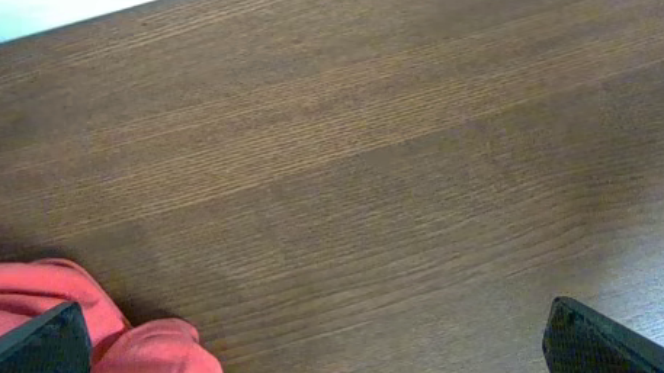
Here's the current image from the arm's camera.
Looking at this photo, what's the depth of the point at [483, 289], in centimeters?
30.9 centimeters.
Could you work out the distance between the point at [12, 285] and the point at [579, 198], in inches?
13.8 inches.
